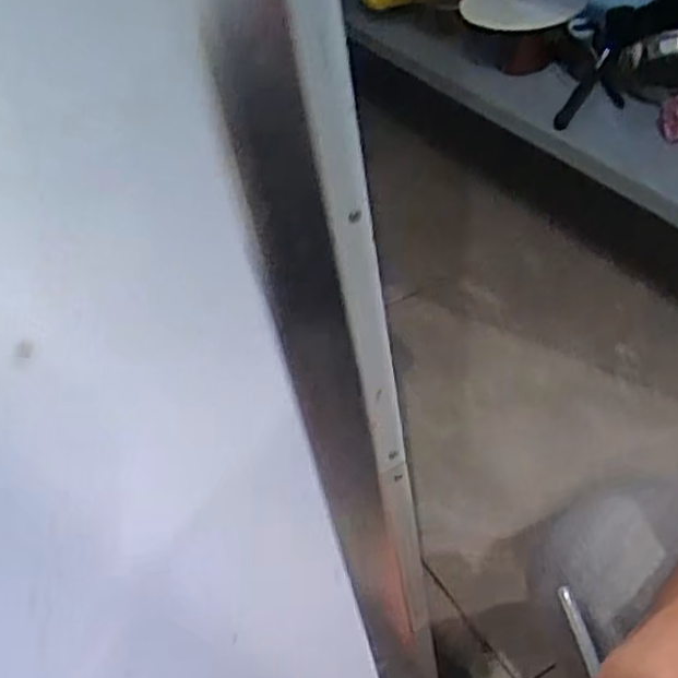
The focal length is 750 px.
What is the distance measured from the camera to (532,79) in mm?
1244

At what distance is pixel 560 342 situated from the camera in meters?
1.100

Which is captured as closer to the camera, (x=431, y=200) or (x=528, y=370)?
(x=528, y=370)

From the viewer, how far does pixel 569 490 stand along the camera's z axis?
92.8 cm

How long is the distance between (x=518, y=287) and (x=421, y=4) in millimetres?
513

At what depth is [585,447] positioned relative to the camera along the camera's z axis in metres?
0.968

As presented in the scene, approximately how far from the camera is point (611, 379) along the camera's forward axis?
1038 millimetres

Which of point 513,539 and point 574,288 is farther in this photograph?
point 574,288

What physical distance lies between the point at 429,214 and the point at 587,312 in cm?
35.3

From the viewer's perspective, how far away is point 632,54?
111.7 cm

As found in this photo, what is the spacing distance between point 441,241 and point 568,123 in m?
0.336

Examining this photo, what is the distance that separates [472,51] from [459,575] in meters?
0.860

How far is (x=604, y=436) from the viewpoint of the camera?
38.27 inches

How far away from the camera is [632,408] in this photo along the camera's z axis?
3.265 feet

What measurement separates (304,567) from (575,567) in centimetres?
23.6

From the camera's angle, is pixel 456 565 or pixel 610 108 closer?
pixel 456 565

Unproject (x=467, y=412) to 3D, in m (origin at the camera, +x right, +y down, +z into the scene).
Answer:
(0.180, 0.103, 1.048)

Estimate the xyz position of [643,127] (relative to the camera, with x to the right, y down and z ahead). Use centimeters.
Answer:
(41.4, -28.7, 103.6)

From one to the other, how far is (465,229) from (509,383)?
0.380 meters

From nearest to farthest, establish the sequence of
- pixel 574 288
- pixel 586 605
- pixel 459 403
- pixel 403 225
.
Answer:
pixel 586 605, pixel 459 403, pixel 574 288, pixel 403 225

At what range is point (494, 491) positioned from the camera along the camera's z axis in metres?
0.946

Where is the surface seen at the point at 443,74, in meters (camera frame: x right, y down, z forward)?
(0.173, -0.433, 1.259)

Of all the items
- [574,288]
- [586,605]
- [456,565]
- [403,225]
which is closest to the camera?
[586,605]
